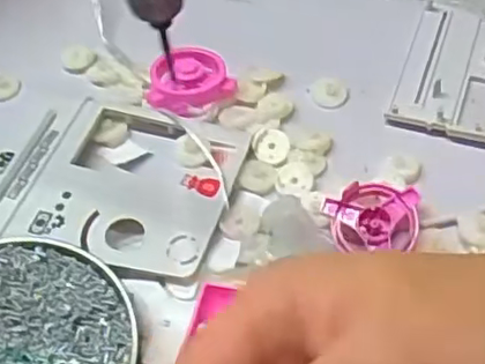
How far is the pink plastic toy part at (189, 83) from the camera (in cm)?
44.7
